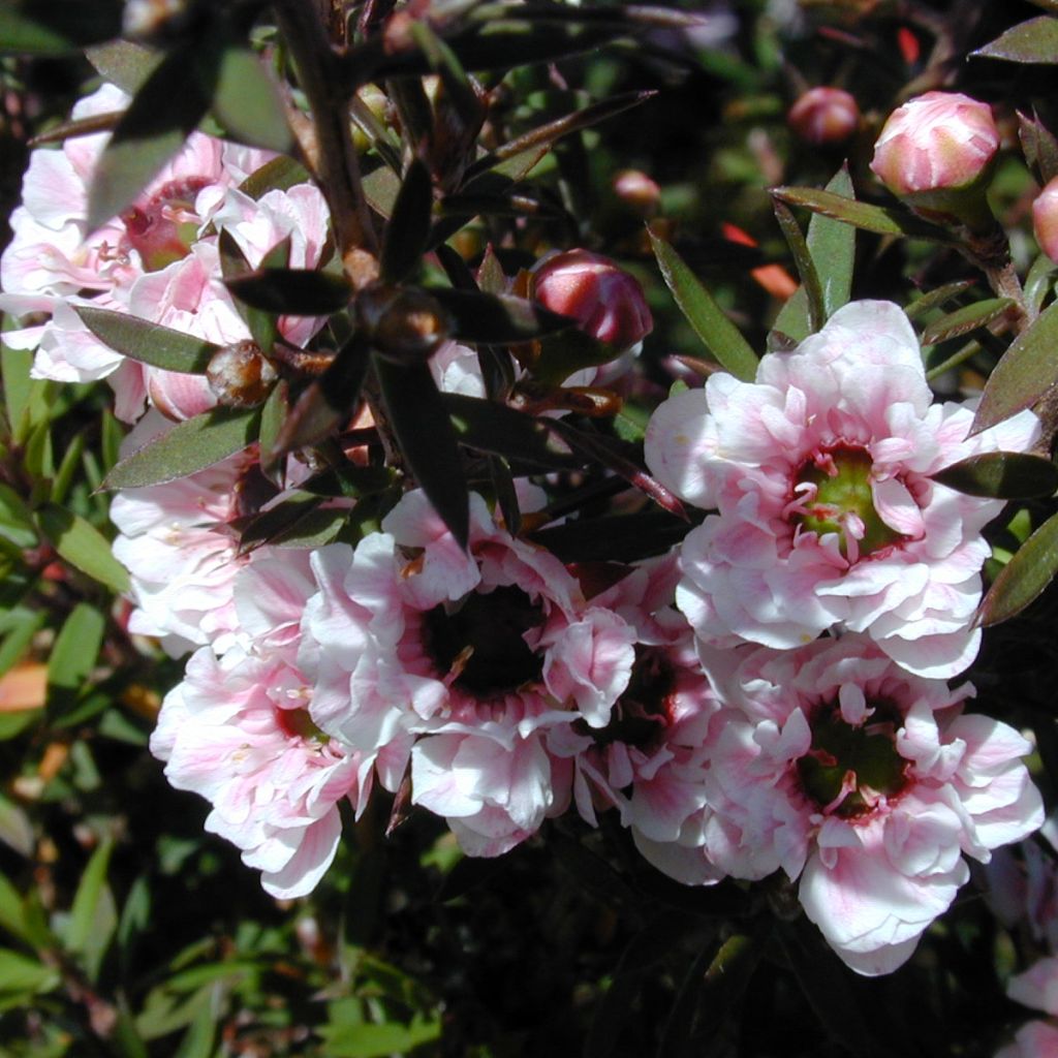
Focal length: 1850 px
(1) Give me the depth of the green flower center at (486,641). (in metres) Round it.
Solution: approximately 0.10 m
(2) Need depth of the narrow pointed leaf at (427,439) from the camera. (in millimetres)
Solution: approximately 88 mm
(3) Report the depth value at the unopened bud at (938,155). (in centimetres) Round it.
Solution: approximately 10 cm
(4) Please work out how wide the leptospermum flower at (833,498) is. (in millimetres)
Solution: approximately 20 mm
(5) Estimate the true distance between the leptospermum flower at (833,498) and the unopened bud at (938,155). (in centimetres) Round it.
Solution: approximately 2 cm
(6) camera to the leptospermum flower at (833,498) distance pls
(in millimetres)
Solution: approximately 103 mm
